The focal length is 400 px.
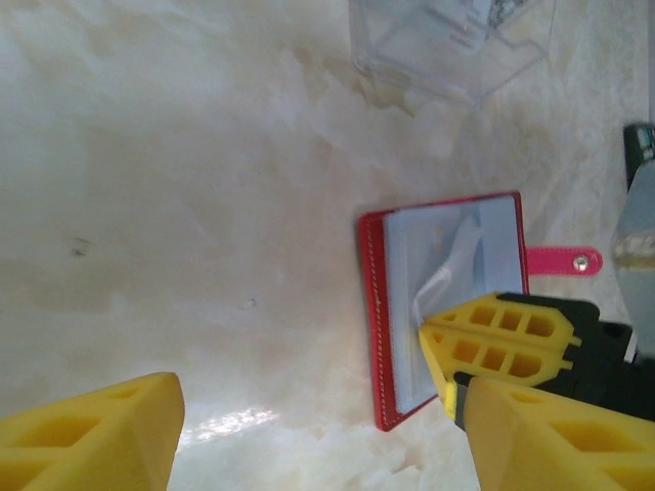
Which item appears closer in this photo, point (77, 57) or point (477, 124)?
point (77, 57)

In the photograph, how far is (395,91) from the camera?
7.98 inches

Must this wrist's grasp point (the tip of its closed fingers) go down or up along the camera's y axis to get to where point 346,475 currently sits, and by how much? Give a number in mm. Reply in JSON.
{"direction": "down", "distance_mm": 66}

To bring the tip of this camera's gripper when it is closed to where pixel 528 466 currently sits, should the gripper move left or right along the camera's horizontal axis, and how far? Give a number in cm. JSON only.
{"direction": "right", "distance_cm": 3.4}

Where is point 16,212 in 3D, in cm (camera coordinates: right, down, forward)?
(-7.8, -0.9, 10.2)

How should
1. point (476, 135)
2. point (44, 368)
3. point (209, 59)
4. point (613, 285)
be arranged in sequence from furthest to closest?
1. point (613, 285)
2. point (476, 135)
3. point (209, 59)
4. point (44, 368)

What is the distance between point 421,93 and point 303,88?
83 millimetres

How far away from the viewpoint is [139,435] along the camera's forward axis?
7.4 centimetres

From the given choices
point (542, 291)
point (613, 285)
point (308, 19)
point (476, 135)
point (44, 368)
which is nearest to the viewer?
point (44, 368)

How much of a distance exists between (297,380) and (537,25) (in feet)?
1.108

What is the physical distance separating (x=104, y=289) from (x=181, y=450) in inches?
2.28

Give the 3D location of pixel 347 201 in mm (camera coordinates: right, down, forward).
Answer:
(12, -21, 180)

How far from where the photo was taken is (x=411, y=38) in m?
0.210

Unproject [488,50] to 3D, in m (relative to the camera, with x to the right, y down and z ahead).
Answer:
(0.112, -0.132, 0.266)

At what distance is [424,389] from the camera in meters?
0.196

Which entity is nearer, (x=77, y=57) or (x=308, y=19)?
(x=77, y=57)

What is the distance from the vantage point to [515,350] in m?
0.151

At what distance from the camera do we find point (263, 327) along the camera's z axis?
150 millimetres

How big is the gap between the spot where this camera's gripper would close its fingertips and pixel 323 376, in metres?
0.078

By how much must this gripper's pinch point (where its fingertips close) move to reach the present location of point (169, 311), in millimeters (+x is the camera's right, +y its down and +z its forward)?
(-49, -14, 34)

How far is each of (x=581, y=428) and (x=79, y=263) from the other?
124 mm

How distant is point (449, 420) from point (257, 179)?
0.178 metres

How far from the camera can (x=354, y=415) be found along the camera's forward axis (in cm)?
18.1

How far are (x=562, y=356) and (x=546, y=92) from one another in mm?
272

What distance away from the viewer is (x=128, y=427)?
7.0 cm

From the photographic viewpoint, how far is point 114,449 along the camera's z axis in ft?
0.214
